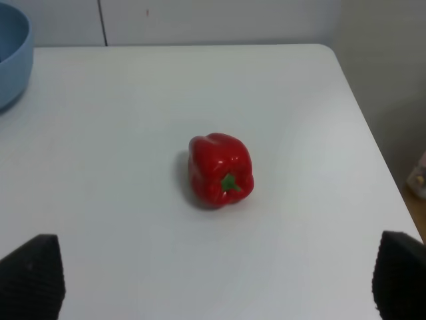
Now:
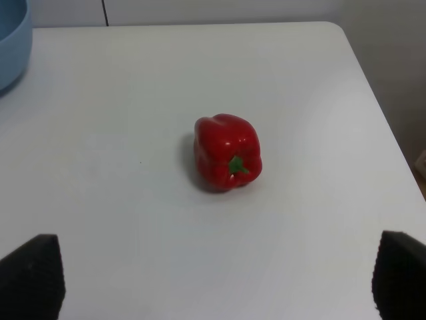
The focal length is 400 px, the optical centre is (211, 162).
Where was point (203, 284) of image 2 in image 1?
[195, 299]
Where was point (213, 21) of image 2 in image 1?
[208, 42]
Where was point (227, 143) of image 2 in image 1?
[220, 162]
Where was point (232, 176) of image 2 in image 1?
[225, 193]
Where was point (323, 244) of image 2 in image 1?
[312, 260]
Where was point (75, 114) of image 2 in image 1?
[73, 132]
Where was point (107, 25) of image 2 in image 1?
[106, 44]
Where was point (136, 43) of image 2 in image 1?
[133, 62]
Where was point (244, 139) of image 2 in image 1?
[236, 158]
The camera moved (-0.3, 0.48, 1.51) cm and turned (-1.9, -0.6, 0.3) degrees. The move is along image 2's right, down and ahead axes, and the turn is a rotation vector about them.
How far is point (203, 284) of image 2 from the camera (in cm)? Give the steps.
Match in image 1: (195, 299)
Lens distortion: small
Without the rotation = (195, 299) rotated by (1.9, 0.6, -0.3) degrees = (200, 284)
Shift in x = 200 - 203 = -3 px, too small to triangulate
Depth ≈ 38.3 cm
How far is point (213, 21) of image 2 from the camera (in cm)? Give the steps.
Match in image 1: (208, 42)
Lens distortion: small
Without the rotation = (208, 42) rotated by (1.9, 0.6, -0.3) degrees = (212, 27)
Shift in y = 27 - 21 = 6 px, too small to triangulate
Depth ≈ 65.2 cm
